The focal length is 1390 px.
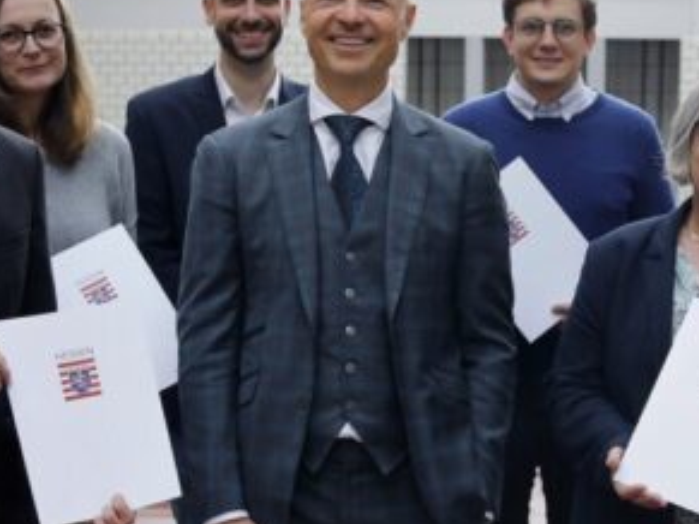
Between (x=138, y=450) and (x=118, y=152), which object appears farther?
(x=118, y=152)

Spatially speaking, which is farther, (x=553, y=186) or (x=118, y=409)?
(x=553, y=186)

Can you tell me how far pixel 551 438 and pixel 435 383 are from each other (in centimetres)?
77

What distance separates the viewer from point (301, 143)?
2.14 metres

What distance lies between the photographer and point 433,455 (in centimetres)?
208

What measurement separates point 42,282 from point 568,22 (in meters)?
1.23

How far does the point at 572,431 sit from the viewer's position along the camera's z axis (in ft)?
7.01

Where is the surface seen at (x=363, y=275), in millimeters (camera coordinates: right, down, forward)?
(23, 20, 2098)

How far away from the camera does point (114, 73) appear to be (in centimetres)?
1186

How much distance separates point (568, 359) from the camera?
2.21 m

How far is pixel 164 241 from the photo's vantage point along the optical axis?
2862 millimetres

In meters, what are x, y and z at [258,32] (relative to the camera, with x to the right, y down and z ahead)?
(-0.18, -0.47, 2.86)

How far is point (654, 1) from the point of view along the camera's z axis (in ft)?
41.1

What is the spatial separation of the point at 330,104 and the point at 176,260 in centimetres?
80

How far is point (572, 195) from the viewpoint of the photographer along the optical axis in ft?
9.34

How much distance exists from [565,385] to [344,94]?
58cm

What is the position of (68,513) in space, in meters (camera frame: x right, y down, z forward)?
(-0.41, 0.37, 2.09)

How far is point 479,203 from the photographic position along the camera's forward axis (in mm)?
2152

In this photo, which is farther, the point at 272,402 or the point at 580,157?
the point at 580,157

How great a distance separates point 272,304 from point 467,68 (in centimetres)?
1096

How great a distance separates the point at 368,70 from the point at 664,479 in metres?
0.76
